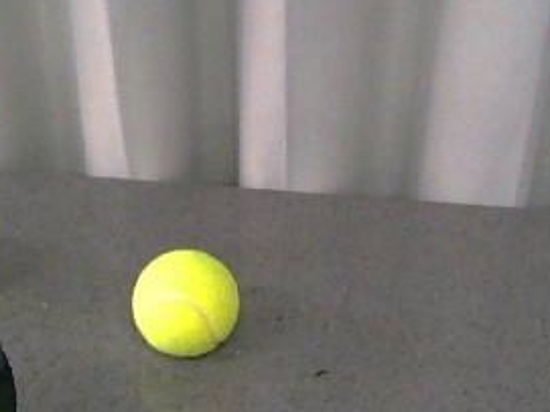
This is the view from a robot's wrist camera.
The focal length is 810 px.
- Is it the case that the spot at x=110, y=313 is closer to the camera than the spot at x=212, y=45? Answer yes or no.
- Yes
- Estimate the distance from the camera to the spot at x=526, y=277.
- Depth: 24.0 inches.
- From the camera's point of view, is the spot at x=238, y=86 more than 60 inches away? Answer yes or no.
- No
- How much distance separates the camera from the spot at x=437, y=254?
- It's 25.0 inches away.
- Estimate the camera's range to the spot at x=279, y=106.
- Somewhere near 26.5 inches.
- Estimate how far from the lens the spot at x=183, y=41 is.
- Estimated at 26.3 inches.
